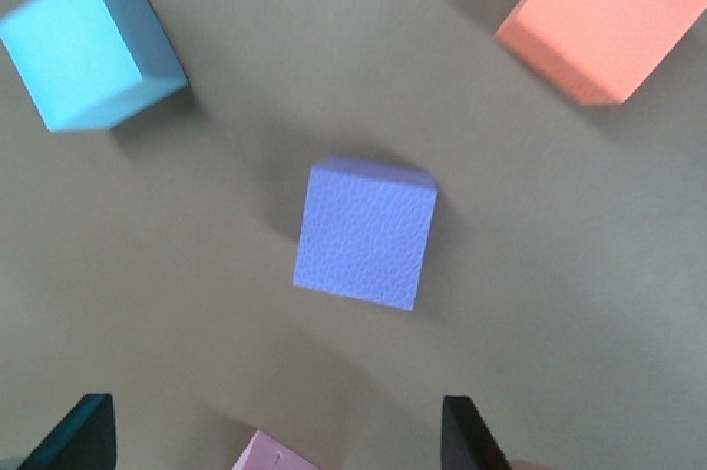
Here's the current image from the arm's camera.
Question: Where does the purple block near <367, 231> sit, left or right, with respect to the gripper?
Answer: Easy: right.

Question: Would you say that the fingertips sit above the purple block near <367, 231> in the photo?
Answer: No.

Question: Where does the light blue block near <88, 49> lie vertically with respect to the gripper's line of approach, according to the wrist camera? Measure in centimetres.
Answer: Around 13.5 centimeters up, I think.

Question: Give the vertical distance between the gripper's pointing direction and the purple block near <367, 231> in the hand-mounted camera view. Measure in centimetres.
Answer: Looks like 4.6 centimeters up.

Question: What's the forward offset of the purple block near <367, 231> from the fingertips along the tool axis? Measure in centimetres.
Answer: Roughly 10.7 centimeters.

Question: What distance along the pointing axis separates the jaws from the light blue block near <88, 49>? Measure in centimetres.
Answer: Something like 12.2 centimeters.

